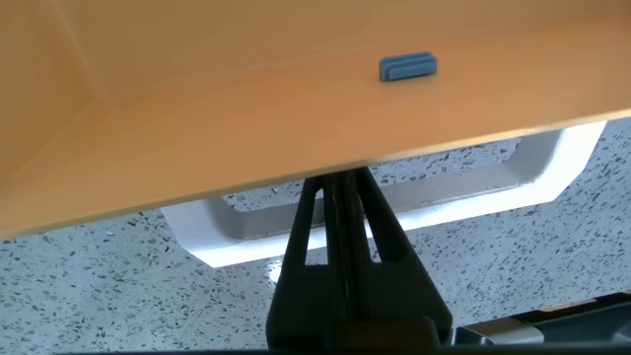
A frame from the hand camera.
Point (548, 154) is 38 mm above the tabletop.
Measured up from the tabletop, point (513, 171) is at 32 mm.
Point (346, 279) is 70 mm above the tabletop.
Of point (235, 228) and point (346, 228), point (235, 228) is lower.
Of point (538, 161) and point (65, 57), point (538, 161) is higher.
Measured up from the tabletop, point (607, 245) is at 0 mm.
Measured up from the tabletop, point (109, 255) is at 0 mm.
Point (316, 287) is 72 mm above the tabletop.
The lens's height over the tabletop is 117 mm.
